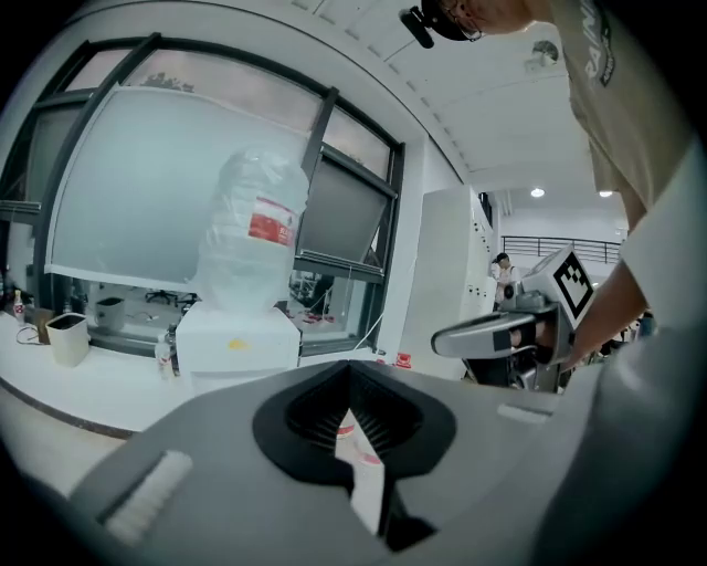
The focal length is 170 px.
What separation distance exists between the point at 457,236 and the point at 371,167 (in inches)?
40.20

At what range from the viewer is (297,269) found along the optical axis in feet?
3.395

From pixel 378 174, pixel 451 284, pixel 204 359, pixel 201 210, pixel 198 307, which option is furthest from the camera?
pixel 378 174

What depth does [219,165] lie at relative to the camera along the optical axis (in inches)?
27.76

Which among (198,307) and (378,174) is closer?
(198,307)

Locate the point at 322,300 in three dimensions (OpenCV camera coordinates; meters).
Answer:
(-0.233, 0.173, 1.384)

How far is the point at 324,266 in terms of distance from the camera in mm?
1147

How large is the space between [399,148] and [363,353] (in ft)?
7.066

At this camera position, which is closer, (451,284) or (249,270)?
(249,270)

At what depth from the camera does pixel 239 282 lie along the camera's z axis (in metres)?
0.348

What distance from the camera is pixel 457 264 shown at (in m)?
1.028

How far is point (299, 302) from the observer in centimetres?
124.6

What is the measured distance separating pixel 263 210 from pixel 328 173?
1006 millimetres

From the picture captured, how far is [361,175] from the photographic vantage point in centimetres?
122.9

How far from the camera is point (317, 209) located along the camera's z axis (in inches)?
44.82

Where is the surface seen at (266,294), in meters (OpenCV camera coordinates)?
(-0.220, 0.040, 0.413)

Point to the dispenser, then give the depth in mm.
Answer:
(239, 338), 328 mm

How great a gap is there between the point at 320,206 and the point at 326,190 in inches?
5.19
